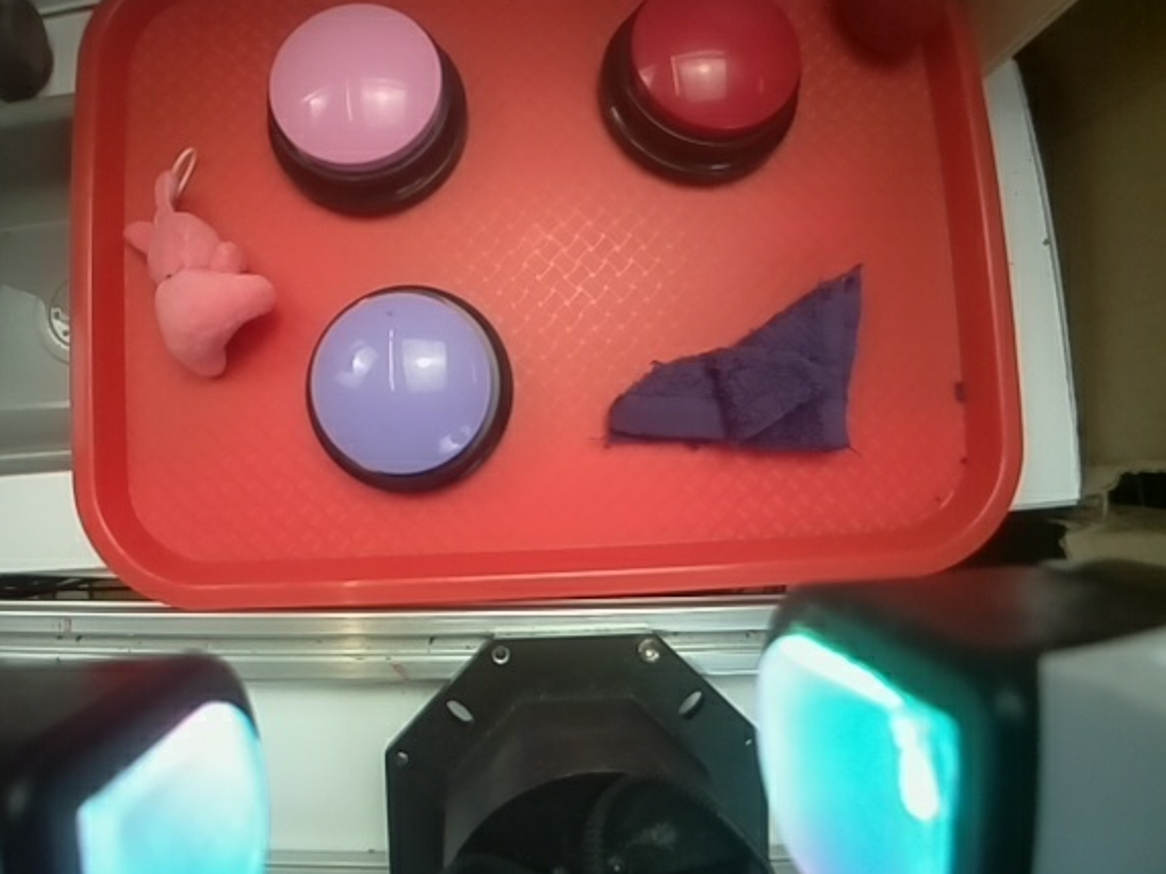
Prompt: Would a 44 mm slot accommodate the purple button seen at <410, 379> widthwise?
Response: no

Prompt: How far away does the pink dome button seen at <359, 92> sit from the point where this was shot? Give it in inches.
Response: around 10.4 in

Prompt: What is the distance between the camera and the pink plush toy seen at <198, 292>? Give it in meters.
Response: around 0.259 m

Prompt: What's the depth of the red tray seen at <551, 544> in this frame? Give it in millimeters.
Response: around 292 mm

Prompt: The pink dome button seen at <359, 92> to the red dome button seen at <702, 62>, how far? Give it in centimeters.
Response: around 14.0 cm

